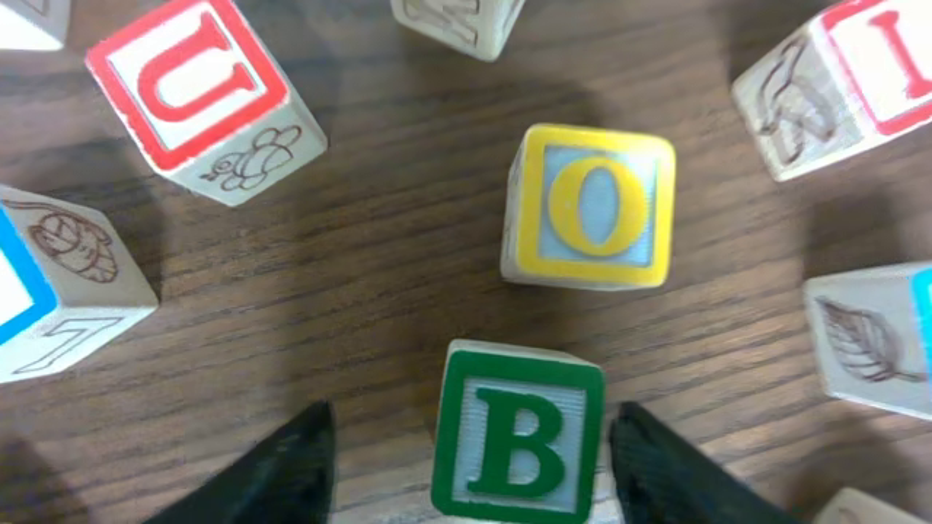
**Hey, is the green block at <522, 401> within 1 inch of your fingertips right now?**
Yes

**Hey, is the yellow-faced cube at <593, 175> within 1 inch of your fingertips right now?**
No

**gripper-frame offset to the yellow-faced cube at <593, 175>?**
Right by 1.0 inches; up by 1.8 inches; forward by 0.8 inches

